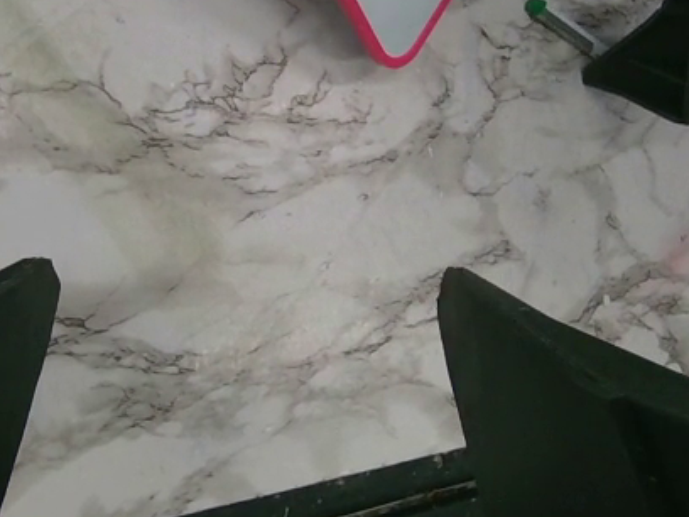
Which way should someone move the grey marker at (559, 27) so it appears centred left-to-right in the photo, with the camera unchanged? left
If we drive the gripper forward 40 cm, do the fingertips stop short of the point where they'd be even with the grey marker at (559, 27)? no
